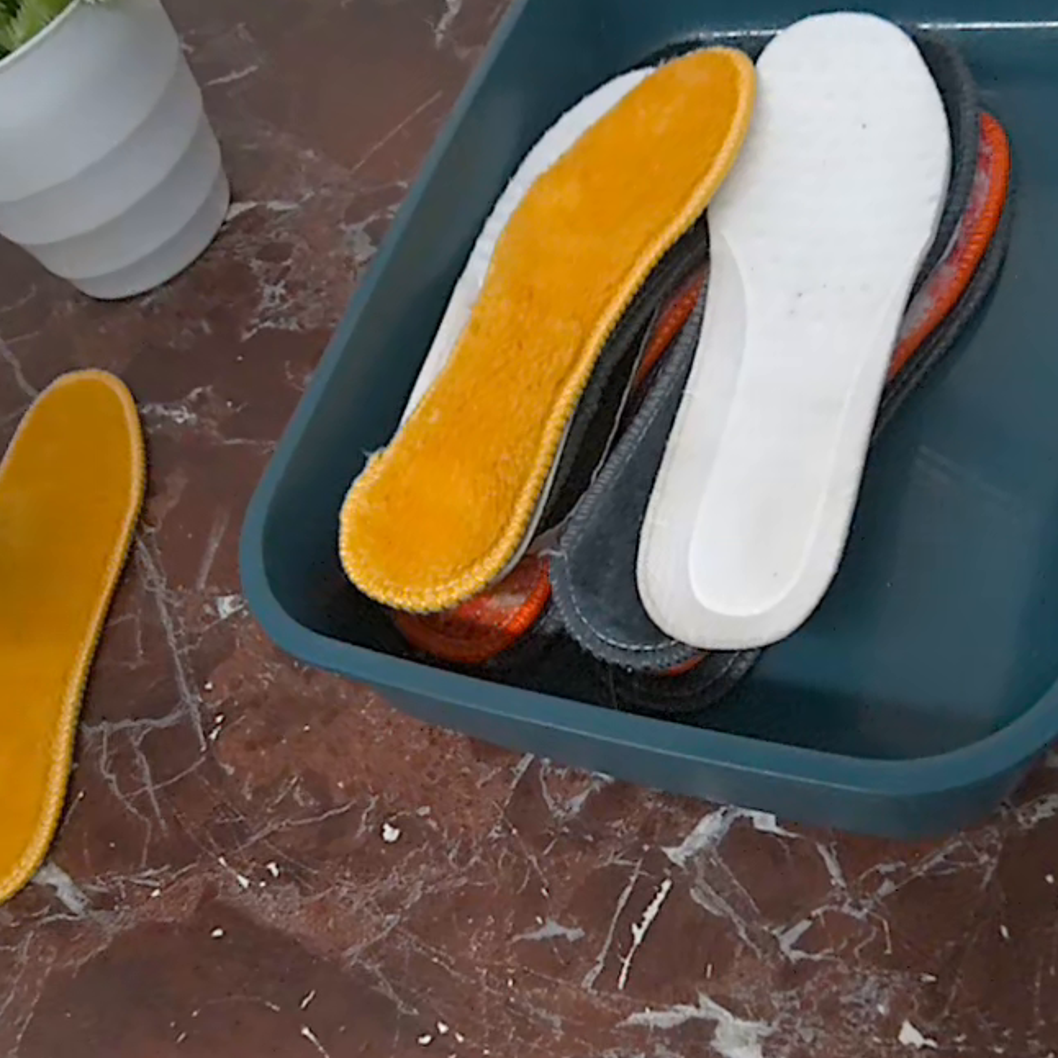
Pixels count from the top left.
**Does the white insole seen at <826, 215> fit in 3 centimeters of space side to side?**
No

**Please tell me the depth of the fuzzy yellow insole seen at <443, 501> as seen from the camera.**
About 33.2 centimeters.

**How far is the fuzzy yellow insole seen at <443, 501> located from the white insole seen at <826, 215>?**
~15.3 centimeters

